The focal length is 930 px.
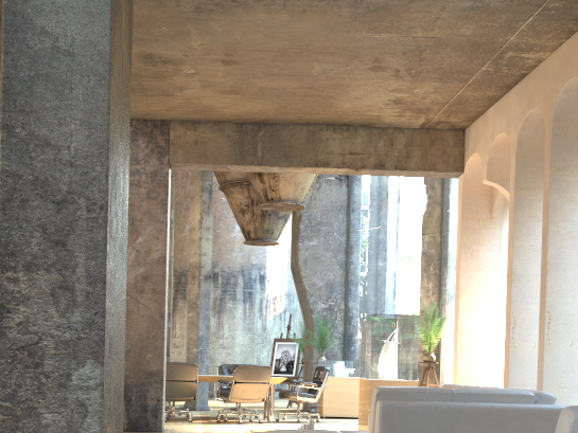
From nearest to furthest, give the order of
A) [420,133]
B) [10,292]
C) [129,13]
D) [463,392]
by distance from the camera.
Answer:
[10,292] → [129,13] → [463,392] → [420,133]

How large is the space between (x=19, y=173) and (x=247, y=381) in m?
9.98

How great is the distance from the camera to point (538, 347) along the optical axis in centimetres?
987

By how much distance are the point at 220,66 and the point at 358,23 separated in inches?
68.0

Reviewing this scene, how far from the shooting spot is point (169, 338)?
18.2m

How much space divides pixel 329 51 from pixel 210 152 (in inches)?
114

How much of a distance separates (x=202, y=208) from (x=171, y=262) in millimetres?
1423

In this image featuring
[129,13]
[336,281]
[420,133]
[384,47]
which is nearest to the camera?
[129,13]

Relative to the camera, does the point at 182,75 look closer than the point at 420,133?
Yes

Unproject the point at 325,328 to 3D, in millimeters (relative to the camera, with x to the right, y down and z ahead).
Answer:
(671, 2060, 17208)

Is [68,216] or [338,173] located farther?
[338,173]

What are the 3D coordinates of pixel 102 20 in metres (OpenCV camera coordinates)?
(-0.76, -0.79, 3.96)

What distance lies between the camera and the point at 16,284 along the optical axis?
3.75 metres

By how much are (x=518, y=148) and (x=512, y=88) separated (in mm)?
690

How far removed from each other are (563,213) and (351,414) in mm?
7672

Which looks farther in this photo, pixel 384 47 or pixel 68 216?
pixel 384 47

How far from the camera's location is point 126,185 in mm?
4837

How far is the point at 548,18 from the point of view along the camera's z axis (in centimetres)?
851

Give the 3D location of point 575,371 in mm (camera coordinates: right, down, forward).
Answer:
(2694, 1459, 8877)

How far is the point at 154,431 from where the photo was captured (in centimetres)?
1115

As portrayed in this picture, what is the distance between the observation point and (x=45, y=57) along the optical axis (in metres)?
3.91

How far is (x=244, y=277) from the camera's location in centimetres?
2511

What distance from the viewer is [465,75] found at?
1003 centimetres
